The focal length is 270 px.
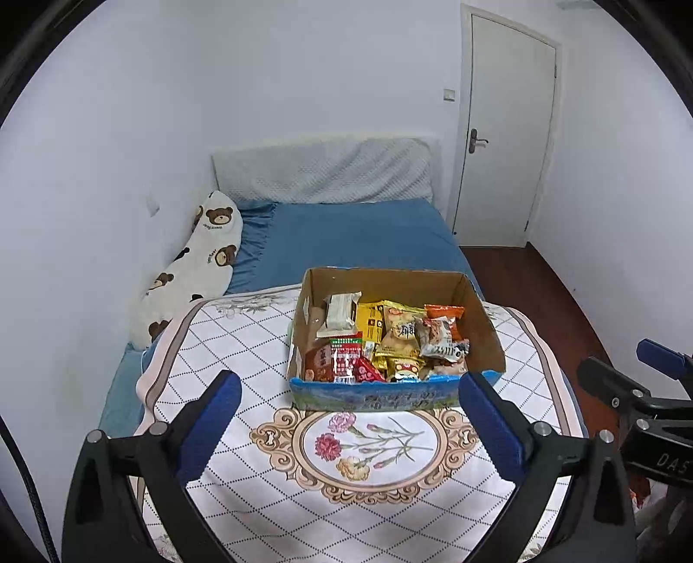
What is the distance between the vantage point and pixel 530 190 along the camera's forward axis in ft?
5.60

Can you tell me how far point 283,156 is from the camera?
4.942 feet

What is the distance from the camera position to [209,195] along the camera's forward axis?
146.5cm

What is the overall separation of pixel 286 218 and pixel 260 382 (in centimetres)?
125.2

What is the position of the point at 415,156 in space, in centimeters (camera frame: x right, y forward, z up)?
(43.6, 154.4, 87.2)

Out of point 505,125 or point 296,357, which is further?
point 505,125

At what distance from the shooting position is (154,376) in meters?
0.39

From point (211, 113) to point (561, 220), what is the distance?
8.684ft

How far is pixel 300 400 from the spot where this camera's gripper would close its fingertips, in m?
0.29

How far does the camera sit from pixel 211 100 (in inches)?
48.23

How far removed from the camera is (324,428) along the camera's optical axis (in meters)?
0.40

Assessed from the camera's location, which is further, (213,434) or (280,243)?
(280,243)

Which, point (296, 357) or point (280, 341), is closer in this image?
point (296, 357)

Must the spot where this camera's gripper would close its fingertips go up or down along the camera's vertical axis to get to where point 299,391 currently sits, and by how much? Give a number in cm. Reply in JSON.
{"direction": "down", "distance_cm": 10.7}

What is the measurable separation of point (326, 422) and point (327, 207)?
1.42 meters

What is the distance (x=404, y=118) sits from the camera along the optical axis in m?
1.43

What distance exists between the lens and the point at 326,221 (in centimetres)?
148.1

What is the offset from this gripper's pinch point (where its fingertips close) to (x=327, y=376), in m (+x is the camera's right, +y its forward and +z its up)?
(-0.033, 0.285, -0.104)

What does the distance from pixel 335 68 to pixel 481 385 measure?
177.8 cm

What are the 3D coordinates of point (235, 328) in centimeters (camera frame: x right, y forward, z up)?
(-22.9, 50.8, -7.7)

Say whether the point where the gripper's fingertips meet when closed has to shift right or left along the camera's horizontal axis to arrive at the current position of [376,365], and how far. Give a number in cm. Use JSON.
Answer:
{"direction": "right", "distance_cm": 5.0}

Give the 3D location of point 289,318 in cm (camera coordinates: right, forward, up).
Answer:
(-12.2, 54.1, -5.8)

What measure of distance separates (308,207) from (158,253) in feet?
3.06

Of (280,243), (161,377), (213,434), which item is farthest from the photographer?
(280,243)

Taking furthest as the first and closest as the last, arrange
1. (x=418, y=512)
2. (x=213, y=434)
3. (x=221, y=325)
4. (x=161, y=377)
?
(x=221, y=325) → (x=161, y=377) → (x=418, y=512) → (x=213, y=434)

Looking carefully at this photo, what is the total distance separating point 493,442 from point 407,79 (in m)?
1.83

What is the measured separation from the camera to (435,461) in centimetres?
35.5
